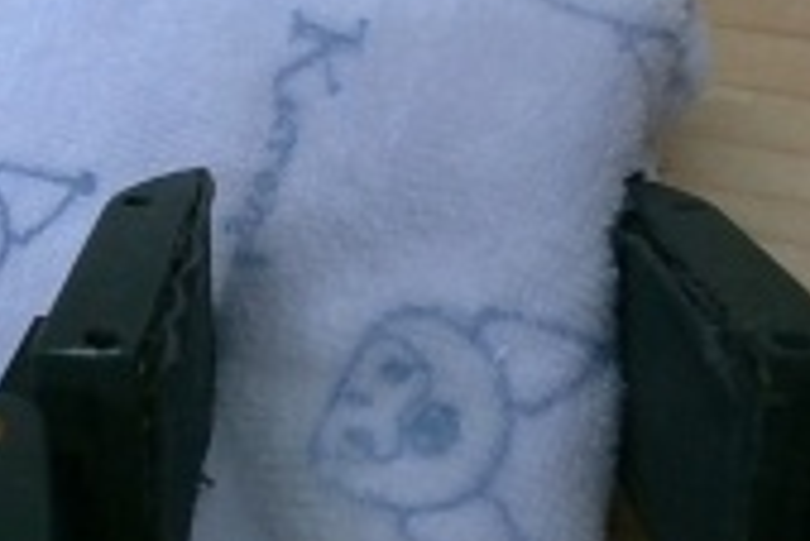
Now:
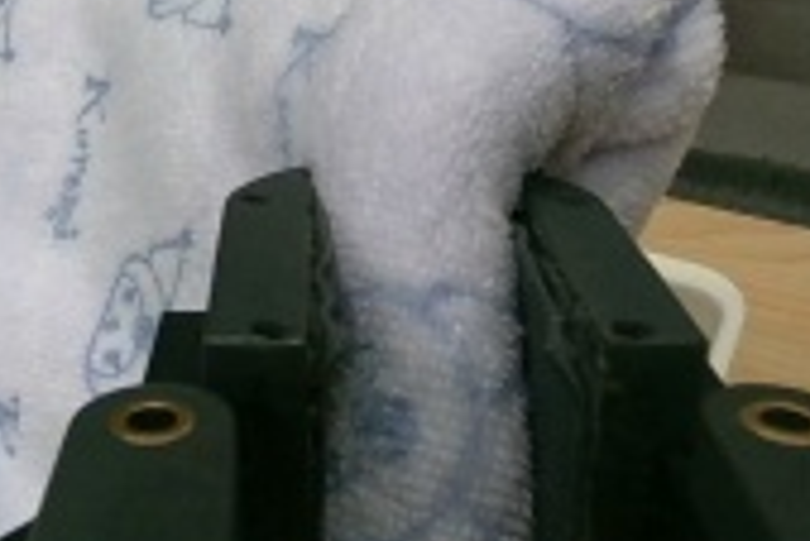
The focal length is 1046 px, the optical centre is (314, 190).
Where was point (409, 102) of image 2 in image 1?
moved
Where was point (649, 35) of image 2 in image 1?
moved
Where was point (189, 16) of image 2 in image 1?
moved
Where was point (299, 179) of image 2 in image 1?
moved
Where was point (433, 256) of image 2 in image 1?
moved
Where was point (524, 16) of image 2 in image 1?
moved
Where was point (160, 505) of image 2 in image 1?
on the gripper
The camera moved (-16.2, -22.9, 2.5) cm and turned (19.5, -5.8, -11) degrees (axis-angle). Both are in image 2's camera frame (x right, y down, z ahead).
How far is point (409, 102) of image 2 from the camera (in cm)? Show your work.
Same point in image 1: it moved, so can't triangulate
Estimated depth ≈ 9.7 cm
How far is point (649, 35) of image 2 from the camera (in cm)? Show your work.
Same point in image 1: it moved, so can't triangulate
Estimated depth ≈ 9.9 cm
